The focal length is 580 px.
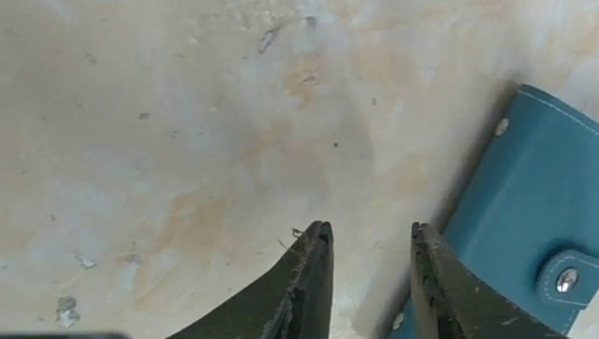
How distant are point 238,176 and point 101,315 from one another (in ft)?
0.17

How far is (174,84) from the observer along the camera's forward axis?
14.5 cm

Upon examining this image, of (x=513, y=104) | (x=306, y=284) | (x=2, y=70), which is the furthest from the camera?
(x=513, y=104)

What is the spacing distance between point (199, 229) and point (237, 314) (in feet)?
0.25

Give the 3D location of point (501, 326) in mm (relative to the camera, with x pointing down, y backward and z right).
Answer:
(22, -80, 29)

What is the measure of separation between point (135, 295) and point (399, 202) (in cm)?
8.2

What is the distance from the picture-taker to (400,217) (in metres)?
0.19

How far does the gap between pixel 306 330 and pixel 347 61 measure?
9.1 centimetres

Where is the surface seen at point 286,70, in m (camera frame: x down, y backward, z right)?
(-0.026, -0.154, -0.003)

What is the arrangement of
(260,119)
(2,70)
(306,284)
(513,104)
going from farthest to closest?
(513,104), (260,119), (2,70), (306,284)

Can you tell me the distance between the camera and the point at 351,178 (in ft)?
0.57

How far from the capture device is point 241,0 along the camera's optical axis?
0.14 m

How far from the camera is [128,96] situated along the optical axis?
14.2 centimetres

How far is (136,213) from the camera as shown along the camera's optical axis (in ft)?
0.50

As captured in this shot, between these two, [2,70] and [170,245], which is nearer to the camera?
[2,70]

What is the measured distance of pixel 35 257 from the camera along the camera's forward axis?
0.486ft

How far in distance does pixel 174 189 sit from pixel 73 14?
0.05 m

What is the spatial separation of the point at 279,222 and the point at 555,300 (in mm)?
104

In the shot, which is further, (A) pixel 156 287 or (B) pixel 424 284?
(A) pixel 156 287

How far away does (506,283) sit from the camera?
18.8cm

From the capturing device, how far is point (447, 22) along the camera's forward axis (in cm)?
16.6

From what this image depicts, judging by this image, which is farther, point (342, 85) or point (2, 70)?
point (342, 85)

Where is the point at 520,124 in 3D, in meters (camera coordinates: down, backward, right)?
(-0.014, -0.171, 0.068)
